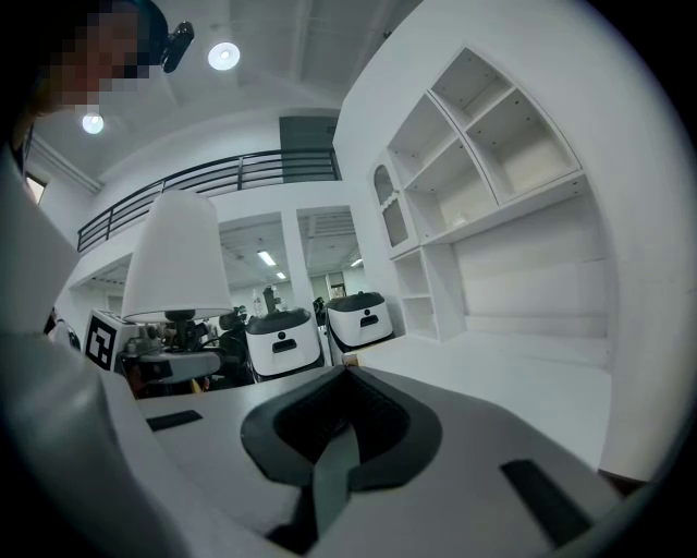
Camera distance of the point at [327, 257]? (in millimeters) 4153 millimeters
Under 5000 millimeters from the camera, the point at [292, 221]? yes
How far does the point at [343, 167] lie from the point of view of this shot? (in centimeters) 221 centimeters
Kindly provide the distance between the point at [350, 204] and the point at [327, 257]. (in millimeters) 2064 millimeters
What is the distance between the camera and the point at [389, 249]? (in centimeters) 103 centimeters
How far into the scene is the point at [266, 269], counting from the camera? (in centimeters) 416 centimeters
